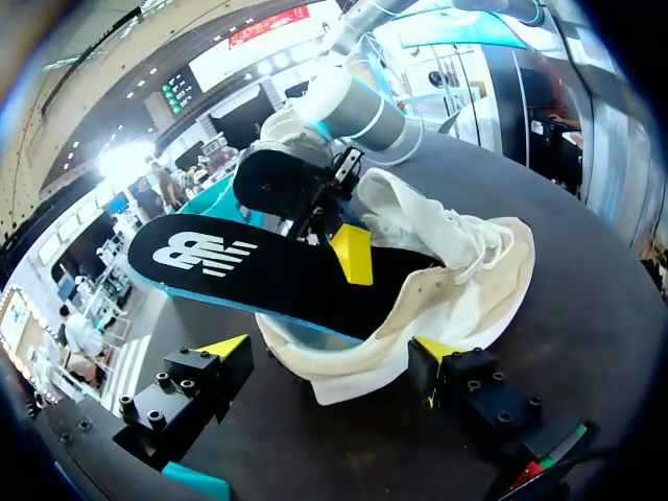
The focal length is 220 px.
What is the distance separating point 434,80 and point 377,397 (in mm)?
4002

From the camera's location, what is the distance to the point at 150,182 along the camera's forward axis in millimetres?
4154

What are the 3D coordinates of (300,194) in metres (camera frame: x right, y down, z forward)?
(-0.030, -0.059, 0.206)

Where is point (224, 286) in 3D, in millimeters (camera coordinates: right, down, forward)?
(-57, 16, 107)

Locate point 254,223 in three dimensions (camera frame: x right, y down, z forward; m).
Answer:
(-0.192, -0.079, 0.520)

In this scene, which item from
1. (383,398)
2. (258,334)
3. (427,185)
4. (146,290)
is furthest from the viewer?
(146,290)

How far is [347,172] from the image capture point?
189mm

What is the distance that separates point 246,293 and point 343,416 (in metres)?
0.15

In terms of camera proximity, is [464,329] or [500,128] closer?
[464,329]

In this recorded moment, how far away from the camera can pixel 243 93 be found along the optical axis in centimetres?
469.8

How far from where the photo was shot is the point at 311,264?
139 mm

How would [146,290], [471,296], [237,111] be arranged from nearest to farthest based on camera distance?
[471,296], [146,290], [237,111]

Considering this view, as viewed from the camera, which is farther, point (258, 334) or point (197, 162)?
point (197, 162)

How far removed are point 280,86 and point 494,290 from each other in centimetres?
682.3

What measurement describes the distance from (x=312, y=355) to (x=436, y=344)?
82 mm

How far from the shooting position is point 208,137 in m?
5.13

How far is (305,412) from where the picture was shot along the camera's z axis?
181mm

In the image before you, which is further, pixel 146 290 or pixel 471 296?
pixel 146 290

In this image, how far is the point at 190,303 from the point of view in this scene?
419mm

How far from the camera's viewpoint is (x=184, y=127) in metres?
4.75

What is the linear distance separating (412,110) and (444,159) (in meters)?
4.73

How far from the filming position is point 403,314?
0.12 meters

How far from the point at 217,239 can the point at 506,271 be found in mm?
215
